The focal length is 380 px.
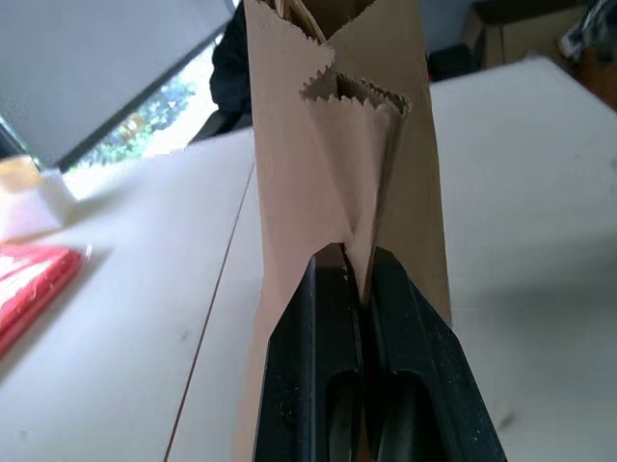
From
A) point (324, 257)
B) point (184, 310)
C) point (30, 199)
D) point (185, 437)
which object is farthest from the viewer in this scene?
point (30, 199)

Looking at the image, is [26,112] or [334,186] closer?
[334,186]

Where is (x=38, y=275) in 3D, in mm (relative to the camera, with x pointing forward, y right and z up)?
(406, -292, -46)

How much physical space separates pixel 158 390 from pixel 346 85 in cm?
28.4

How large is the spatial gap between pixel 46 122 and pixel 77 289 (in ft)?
2.30

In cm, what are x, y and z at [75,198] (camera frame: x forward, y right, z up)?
(59.2, -36.6, 5.4)

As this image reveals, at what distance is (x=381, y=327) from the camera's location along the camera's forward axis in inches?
2.52

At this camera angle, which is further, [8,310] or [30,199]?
[30,199]

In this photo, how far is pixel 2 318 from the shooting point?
36.3 centimetres

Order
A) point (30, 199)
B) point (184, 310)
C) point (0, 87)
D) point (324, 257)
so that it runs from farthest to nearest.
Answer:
point (0, 87)
point (30, 199)
point (184, 310)
point (324, 257)

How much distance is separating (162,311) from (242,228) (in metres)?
0.12

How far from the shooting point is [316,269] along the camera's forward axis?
7.4 cm

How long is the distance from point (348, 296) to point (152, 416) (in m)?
0.26

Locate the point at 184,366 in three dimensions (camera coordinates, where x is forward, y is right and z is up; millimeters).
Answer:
(294, -96, -104)

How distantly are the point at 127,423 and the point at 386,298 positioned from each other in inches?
10.92

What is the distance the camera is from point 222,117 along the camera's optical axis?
918 millimetres

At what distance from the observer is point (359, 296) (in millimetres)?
71

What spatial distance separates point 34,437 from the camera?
0.924ft

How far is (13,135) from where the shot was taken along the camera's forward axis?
2.721 ft

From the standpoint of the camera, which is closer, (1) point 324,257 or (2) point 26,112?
(1) point 324,257

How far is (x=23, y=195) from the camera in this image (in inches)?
19.51

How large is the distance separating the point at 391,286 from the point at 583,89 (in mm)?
488

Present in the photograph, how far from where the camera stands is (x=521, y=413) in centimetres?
19.8
